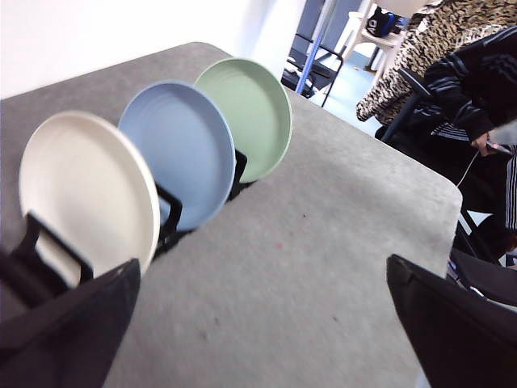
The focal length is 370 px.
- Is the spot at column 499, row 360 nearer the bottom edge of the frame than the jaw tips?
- yes
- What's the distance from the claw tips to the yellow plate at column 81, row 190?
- approx 15.7 inches
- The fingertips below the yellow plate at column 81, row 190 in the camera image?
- yes
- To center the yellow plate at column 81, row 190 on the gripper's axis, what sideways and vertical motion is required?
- left: 8.9 inches and down: 3.3 inches
